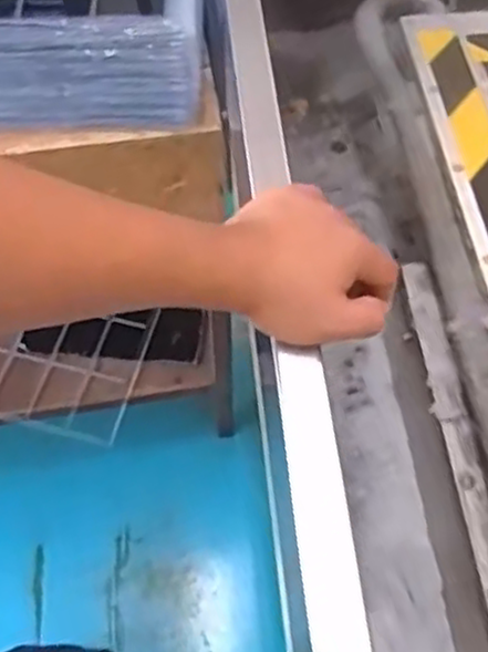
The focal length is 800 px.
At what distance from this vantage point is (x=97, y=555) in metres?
1.328

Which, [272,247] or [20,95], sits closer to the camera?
[272,247]

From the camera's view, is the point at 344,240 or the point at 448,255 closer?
the point at 344,240

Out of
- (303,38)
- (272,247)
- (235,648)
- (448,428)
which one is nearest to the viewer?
(272,247)

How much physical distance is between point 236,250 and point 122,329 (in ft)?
2.700

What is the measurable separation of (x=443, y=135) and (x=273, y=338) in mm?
340

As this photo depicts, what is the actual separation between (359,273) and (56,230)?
7.13 inches

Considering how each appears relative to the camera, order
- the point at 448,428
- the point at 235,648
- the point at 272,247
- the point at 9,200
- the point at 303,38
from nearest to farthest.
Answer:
the point at 9,200
the point at 272,247
the point at 448,428
the point at 303,38
the point at 235,648

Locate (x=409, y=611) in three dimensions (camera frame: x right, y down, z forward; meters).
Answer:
(0.139, 0.237, 0.695)

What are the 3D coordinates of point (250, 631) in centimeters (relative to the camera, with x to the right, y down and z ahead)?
(1.1, 46.9, 129.2)

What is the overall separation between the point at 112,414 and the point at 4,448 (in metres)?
0.266

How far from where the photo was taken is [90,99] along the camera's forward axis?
0.706 meters

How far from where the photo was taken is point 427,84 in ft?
2.411

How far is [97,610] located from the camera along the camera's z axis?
4.276 ft

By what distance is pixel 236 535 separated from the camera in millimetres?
1356

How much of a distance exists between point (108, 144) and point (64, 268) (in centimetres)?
39.3

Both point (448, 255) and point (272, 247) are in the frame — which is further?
point (448, 255)

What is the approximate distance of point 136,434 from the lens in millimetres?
1377

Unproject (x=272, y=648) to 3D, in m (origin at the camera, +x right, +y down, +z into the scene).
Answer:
(0.044, 0.490, 1.283)

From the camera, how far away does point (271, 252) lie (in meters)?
0.453

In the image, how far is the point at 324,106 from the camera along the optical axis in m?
0.977

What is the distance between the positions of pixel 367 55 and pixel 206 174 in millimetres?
211

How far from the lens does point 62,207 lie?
1.255ft
